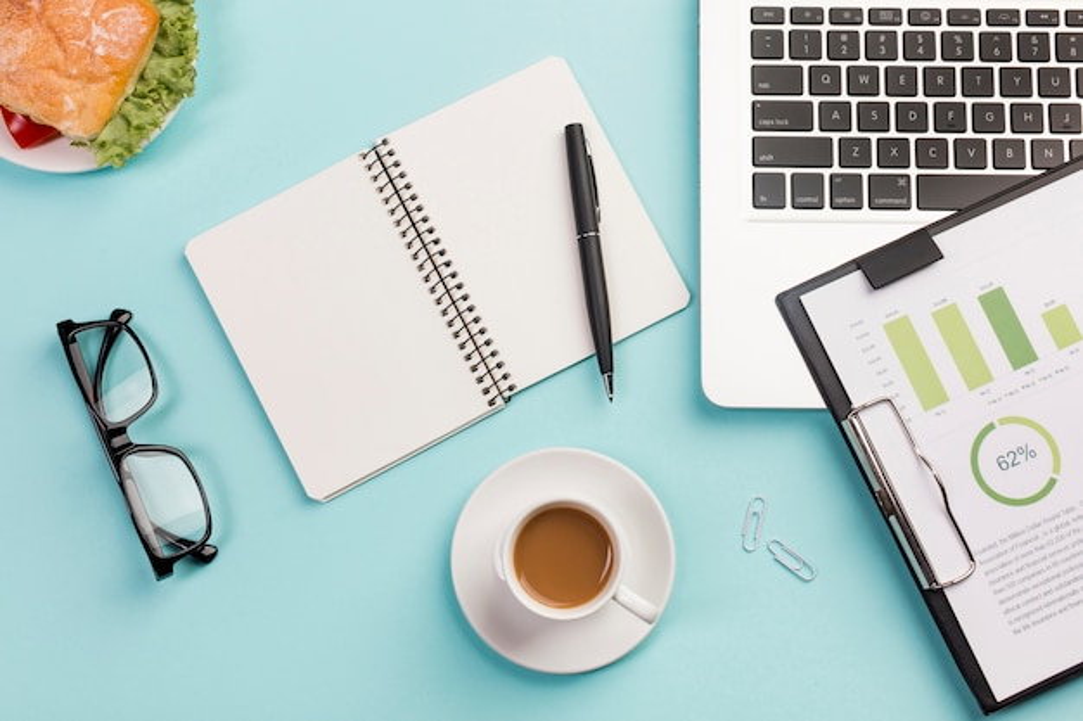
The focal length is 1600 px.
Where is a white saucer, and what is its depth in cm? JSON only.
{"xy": [497, 595], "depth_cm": 82.4}
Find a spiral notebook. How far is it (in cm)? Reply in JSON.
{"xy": [428, 277], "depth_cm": 83.9}
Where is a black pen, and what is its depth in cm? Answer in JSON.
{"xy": [589, 244], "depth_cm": 82.5}
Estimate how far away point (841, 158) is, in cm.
80.9
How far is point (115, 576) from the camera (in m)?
0.848
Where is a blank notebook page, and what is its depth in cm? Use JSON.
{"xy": [334, 331], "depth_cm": 84.0}
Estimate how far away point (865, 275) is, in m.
0.758
